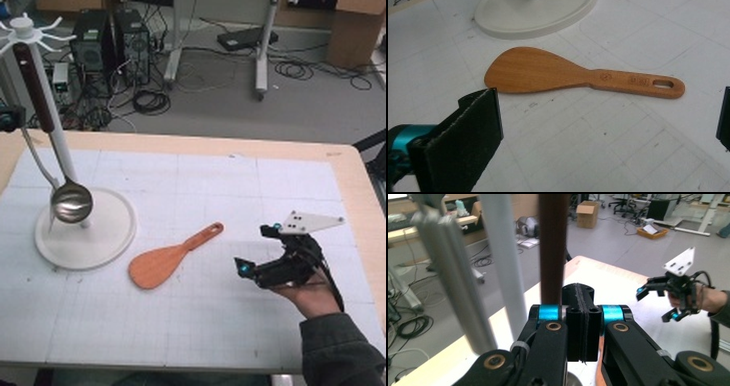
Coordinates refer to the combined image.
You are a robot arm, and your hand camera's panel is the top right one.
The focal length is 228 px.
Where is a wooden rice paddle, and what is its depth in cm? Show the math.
Position in the image: (535, 72)
Opposite edges: (488, 69), (653, 74)
Apparent size = sqrt((653 - 488)^2 + (74 - 69)^2) = 165 px
Physical size ≈ 19.1 cm
Depth = focal length * physical size / apparent size = 228 * 19.1 / 165 = 26.4 cm
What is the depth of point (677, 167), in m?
0.18
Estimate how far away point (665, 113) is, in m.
0.21
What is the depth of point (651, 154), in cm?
18.6
